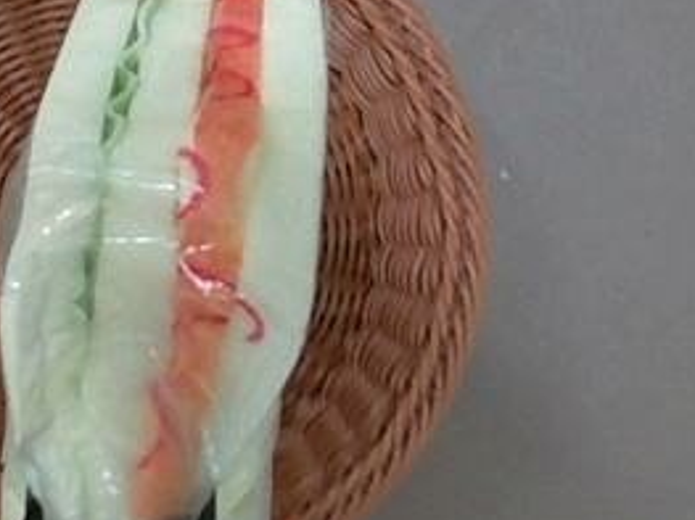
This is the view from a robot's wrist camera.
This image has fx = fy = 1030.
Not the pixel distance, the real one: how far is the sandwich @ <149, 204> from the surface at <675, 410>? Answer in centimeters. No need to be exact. Approximately 34 cm.
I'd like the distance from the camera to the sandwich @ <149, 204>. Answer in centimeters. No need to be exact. Approximately 16 cm.
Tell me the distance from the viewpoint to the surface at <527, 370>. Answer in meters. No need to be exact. Approximately 0.44 m.
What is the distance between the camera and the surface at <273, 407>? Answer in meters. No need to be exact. Approximately 0.15 m.
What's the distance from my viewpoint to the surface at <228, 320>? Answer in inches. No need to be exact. Approximately 6 in.
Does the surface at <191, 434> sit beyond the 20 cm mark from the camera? Nope.
